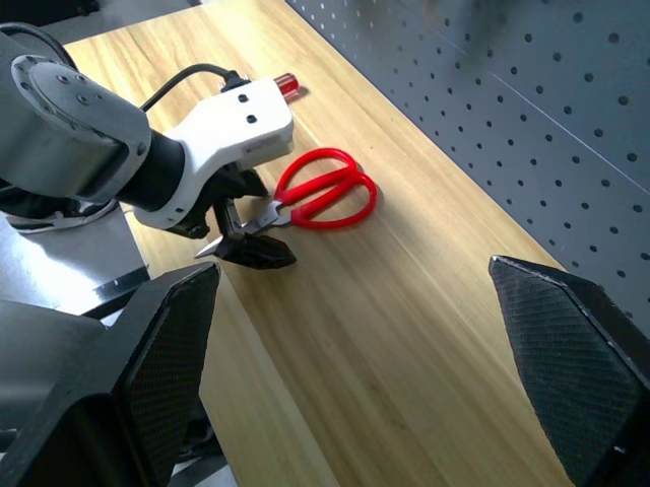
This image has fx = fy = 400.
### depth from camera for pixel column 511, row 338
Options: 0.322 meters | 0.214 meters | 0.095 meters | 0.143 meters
0.095 meters

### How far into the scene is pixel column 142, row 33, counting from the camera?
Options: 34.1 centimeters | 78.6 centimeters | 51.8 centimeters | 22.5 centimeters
51.8 centimeters

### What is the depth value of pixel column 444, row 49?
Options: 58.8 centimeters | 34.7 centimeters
34.7 centimeters

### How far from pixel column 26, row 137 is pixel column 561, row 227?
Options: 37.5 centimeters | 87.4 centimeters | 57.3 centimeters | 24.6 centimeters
37.5 centimeters

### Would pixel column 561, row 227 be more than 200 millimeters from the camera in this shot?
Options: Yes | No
Yes

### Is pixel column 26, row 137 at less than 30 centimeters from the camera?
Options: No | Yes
Yes

